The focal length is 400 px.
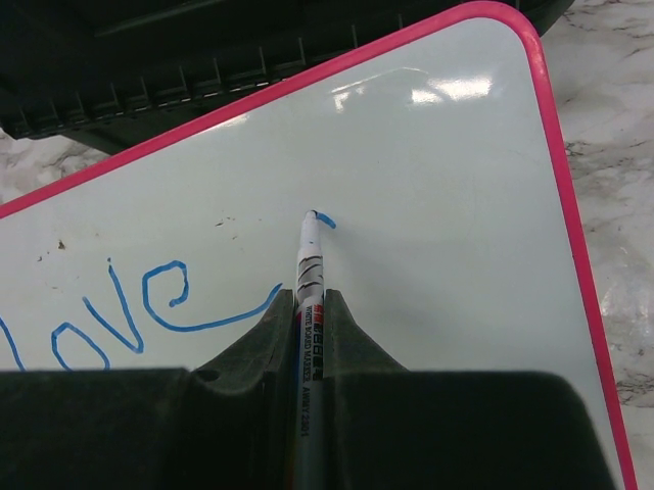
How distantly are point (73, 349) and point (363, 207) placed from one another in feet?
0.586

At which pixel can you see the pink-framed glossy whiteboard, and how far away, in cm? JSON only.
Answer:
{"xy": [440, 195], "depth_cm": 16.6}

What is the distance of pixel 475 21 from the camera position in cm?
14.7

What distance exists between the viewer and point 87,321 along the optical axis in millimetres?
212

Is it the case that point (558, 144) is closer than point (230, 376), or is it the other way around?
point (230, 376)

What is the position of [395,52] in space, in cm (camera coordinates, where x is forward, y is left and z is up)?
(15.3, -2.5, 7.5)

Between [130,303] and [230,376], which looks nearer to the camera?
[230,376]

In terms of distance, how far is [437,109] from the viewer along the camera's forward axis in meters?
0.157

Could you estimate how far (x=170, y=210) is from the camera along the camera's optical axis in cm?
18.7

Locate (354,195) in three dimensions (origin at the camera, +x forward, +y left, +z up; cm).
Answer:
(17.1, -1.0, 2.2)

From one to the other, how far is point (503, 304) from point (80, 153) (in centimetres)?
45.3

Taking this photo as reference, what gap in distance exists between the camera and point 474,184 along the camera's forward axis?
16.3 cm

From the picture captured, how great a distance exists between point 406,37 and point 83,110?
0.780ft

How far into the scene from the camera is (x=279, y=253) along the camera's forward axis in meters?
0.185

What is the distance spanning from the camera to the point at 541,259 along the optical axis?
17.0 cm

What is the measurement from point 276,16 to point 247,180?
0.327 ft

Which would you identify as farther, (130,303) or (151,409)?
(130,303)

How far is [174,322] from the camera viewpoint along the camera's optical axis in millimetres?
204
